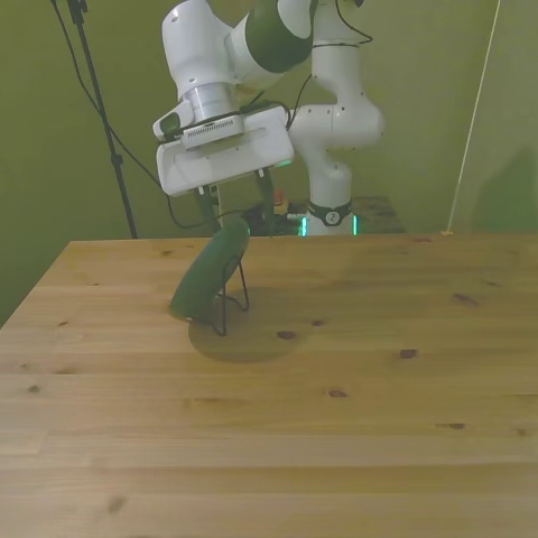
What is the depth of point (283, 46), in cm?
58.3
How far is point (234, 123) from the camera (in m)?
0.62
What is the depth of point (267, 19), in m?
0.57
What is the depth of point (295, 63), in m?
0.61
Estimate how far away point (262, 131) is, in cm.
61.9
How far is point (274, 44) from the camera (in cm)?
58.1
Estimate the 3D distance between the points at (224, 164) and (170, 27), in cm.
19.7
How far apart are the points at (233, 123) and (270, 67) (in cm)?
9.5
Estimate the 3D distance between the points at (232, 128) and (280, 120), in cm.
6.9
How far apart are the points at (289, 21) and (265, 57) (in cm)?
5.4
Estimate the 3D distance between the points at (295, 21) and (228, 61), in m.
0.11
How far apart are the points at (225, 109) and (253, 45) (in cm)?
9.4
